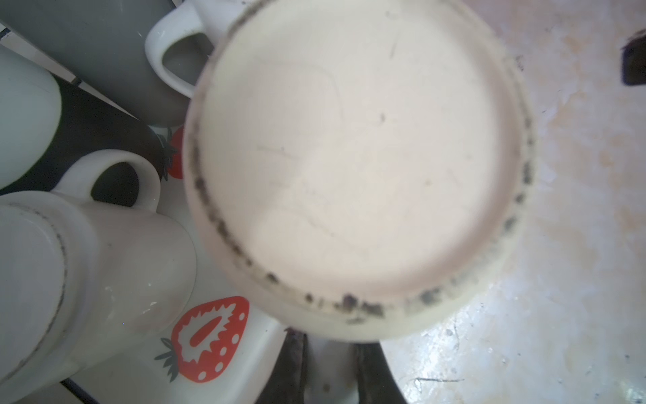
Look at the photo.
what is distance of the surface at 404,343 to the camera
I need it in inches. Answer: 6.5 in.
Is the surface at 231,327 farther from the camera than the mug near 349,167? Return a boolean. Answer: True
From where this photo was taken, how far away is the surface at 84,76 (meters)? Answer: 0.139 m.
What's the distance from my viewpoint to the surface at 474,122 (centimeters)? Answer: 4.7 cm.
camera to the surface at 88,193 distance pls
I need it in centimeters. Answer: 11.7 cm.
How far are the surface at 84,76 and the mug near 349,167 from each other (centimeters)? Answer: 19.0 cm.
